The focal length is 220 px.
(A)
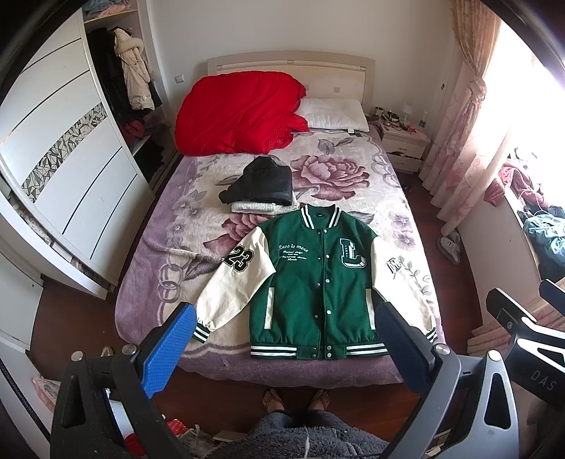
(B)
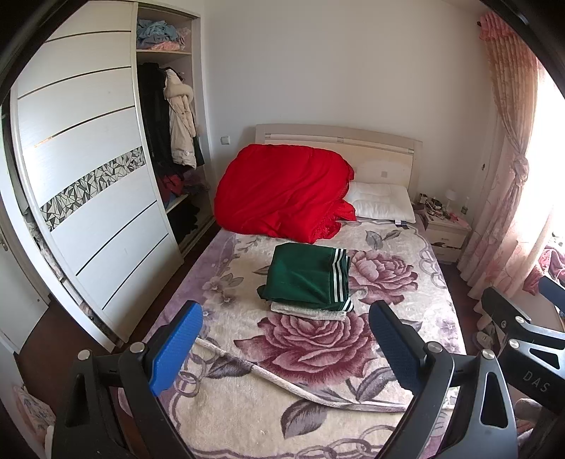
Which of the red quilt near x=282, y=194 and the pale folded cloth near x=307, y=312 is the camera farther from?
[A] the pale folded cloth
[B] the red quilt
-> B
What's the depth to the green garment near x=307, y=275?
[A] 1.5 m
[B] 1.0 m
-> B
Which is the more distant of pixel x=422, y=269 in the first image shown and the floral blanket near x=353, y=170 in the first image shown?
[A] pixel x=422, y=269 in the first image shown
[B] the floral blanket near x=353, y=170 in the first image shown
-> B
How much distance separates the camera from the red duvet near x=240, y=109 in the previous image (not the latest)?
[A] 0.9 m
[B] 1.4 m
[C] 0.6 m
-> B
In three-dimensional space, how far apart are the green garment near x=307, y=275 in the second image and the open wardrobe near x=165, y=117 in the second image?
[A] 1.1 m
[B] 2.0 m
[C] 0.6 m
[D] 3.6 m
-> B
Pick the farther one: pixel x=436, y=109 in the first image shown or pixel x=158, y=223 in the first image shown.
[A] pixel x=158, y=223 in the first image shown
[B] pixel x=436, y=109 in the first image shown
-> B
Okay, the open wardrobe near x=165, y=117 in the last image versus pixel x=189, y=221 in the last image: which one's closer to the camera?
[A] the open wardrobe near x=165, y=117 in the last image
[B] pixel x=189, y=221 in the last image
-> A
